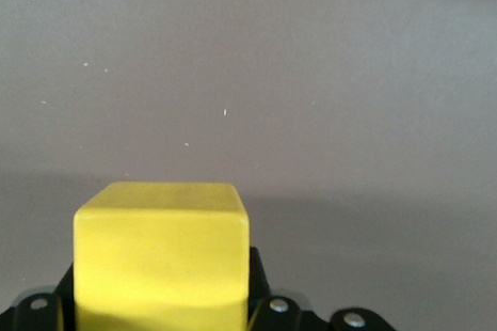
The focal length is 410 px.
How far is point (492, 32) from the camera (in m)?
0.257
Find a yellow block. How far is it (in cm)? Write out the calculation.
Position in the image: (162, 248)
Edges: (75, 278), (247, 278)
Size in pixels = 247 − 75 = 172 px
True size ≈ 4.8 cm
Depth = focal length × true size / size in pixels = 410 × 4.8 / 172 = 11.4 cm
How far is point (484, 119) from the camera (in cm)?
26.1
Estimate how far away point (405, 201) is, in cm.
26.4
